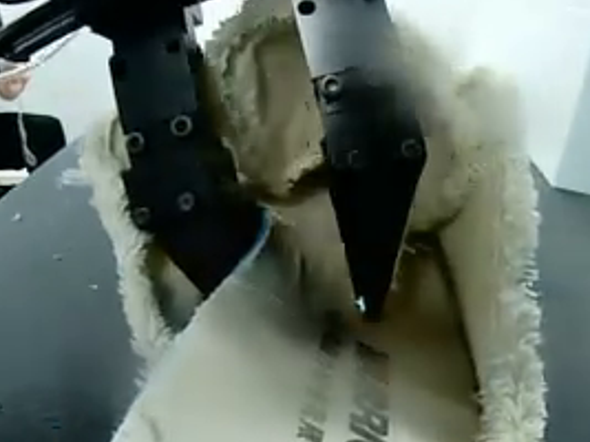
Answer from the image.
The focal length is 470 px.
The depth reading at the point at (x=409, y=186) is 0.10 metres.
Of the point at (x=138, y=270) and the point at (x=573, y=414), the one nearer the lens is the point at (x=138, y=270).
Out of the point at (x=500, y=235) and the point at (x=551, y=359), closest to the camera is the point at (x=500, y=235).
